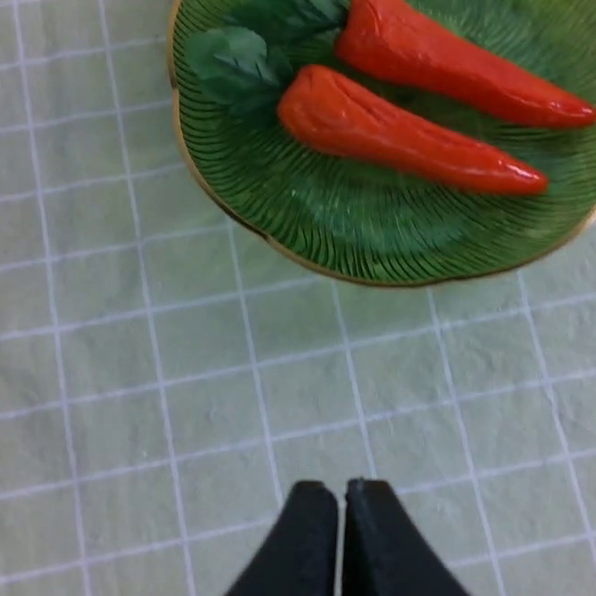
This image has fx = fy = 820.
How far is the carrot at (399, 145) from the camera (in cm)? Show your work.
Physical span: about 12.0 cm
Opposite edges: (285, 91), (499, 193)
Apparent span = sqrt((499 - 285)^2 + (193 - 91)^2) = 237 px
Depth = focal length * physical span / apparent span = 820 * 12.0 / 237 = 41.5 cm
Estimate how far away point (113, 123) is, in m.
0.446
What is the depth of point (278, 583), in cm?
8.6
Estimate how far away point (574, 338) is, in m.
0.419
